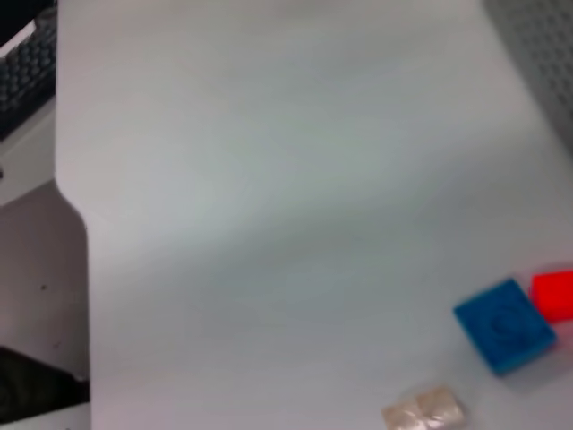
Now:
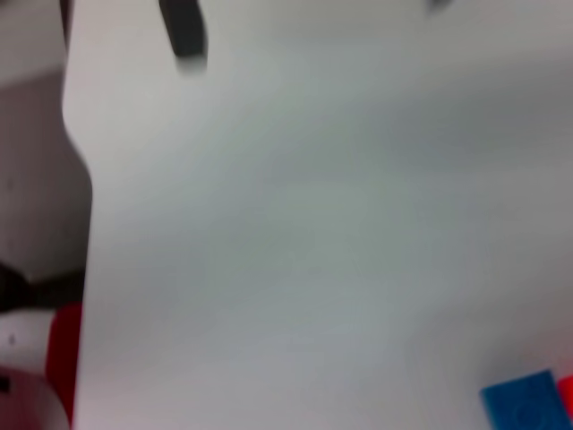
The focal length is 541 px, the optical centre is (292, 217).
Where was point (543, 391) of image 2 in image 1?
[511, 297]
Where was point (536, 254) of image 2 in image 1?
[485, 185]
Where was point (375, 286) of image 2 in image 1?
[346, 246]
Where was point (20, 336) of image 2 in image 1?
out of view
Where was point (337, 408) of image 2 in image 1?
[330, 361]
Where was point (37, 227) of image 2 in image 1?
[76, 323]
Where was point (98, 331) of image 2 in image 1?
[108, 343]
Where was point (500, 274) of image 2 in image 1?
[455, 210]
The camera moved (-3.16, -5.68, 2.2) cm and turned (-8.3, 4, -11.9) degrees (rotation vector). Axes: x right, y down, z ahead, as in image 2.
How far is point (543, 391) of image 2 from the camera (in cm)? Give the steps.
In image 1: (511, 297)
Lens distortion: small
Without the rotation = (511, 297) rotated by (8.3, -4, 11.9) degrees = (453, 255)
Disparity in y = 255 - 391 = -136 px
Pixels from centre = 255 - 217 = 38 px
Depth = (focal length × move down - pixels from centre × move ahead) / disparity = (541 × (-5.68) - 38 × 2.2) / (-136) = (-3072.88 - 83.6) / (-136) = -3156.48 / (-136) = 23.2 cm
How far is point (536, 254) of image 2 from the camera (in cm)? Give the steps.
In image 1: (485, 185)
Lens distortion: small
Without the rotation = (485, 185) rotated by (8.3, -4, 11.9) degrees = (456, 144)
Disparity in y = 144 - 254 = -110 px
Pixels from centre = 144 - 217 = -73 px
Depth = (focal length × move down - pixels from centre × move ahead) / disparity = (541 × (-5.68) - (-73) × 2.2) / (-110) = (-3072.88 - (-160.6)) / (-110) = -2912.28 / (-110) = 26.5 cm
